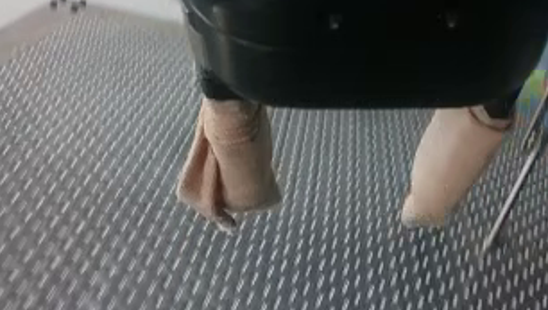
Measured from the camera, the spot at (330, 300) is four hundred eight millimetres away.
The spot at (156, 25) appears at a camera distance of eight hundred millimetres.
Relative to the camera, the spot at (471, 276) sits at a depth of four hundred fifty-three millimetres.
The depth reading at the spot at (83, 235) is four hundred thirty millimetres.
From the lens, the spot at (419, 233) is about four hundred ninety-one millimetres away.
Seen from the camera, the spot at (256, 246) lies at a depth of four hundred forty-six millimetres.
